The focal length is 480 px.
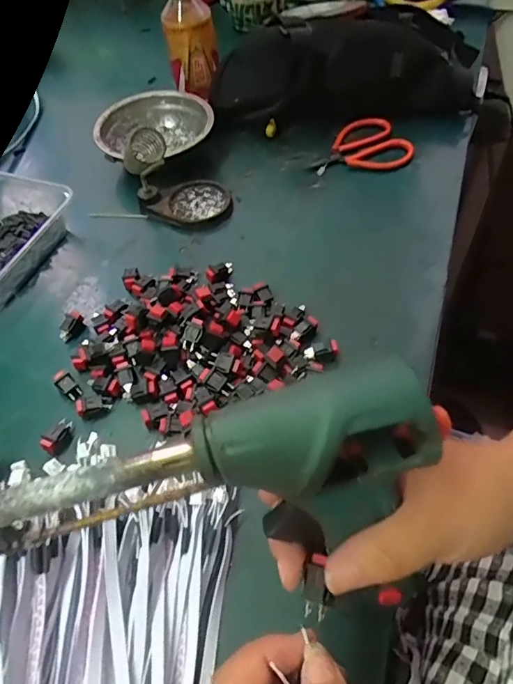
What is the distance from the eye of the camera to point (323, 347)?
1.212 feet

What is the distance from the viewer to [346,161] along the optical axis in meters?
0.500

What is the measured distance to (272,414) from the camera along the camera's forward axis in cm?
17.2

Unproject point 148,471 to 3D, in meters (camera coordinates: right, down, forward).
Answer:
(-0.039, 0.047, 0.176)

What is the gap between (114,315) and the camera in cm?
40.2

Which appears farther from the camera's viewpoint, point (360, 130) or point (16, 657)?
point (360, 130)

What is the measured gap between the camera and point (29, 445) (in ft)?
1.149

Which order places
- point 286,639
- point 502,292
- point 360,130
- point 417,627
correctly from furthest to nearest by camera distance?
1. point 502,292
2. point 360,130
3. point 417,627
4. point 286,639

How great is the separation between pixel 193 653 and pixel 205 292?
0.811 ft

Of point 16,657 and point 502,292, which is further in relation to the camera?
point 502,292

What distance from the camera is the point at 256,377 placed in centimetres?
36.0

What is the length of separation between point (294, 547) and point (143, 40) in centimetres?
74.6

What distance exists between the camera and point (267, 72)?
1.886 feet

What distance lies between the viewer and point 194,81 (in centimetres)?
56.8

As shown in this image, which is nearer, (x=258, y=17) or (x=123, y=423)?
(x=123, y=423)

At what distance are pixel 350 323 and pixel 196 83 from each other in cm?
37.0

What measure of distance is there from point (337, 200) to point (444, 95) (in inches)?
6.73

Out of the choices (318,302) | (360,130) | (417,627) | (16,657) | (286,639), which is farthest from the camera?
(360,130)

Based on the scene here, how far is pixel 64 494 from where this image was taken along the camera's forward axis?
0.572 feet

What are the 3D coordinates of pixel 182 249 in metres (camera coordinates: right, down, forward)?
(-0.071, -0.088, 0.459)

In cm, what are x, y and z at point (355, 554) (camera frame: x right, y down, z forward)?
(4.0, 8.7, 19.8)

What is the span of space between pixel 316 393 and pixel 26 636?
0.681ft

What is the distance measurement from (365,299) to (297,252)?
0.078m
